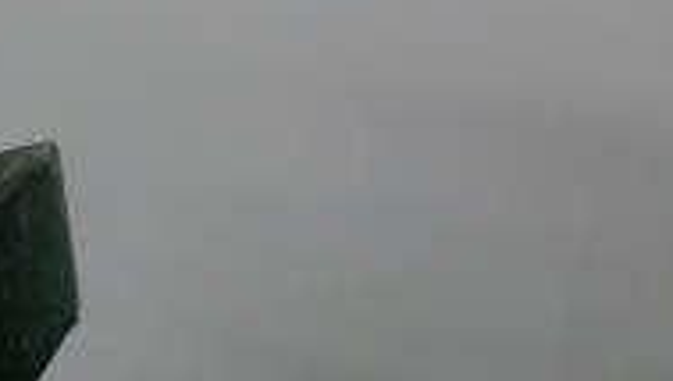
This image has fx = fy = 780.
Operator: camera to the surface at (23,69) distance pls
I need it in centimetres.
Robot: approximately 17.8 cm
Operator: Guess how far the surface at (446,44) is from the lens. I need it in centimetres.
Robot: approximately 16.0 cm
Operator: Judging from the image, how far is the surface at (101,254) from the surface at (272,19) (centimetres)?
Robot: approximately 6.4 cm
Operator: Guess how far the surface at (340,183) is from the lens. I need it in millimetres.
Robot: approximately 145 mm
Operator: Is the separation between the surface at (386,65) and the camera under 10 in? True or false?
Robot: true
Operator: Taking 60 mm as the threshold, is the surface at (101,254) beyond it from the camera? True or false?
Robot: true
